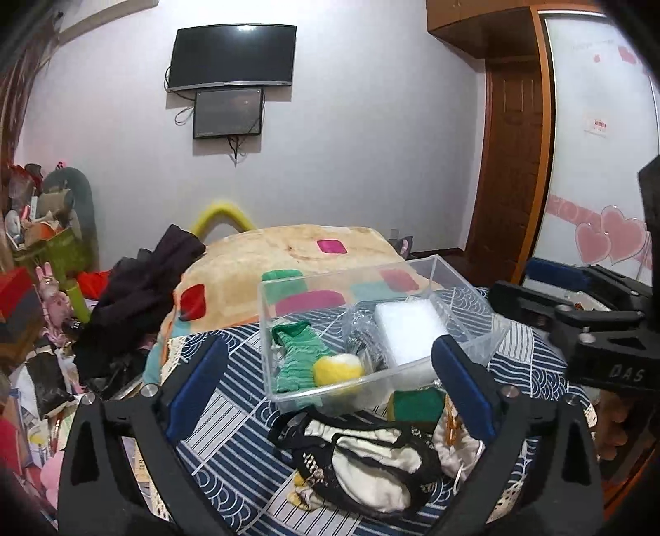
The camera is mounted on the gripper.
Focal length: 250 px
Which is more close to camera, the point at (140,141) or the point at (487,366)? point at (487,366)
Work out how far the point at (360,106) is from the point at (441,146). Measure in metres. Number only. 0.80
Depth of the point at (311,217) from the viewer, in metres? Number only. 1.69
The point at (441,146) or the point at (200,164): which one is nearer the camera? point at (200,164)
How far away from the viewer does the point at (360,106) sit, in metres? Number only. 1.45
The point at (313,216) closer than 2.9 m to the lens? yes
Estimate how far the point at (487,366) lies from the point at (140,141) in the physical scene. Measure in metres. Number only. 1.77
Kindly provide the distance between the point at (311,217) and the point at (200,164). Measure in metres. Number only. 0.81
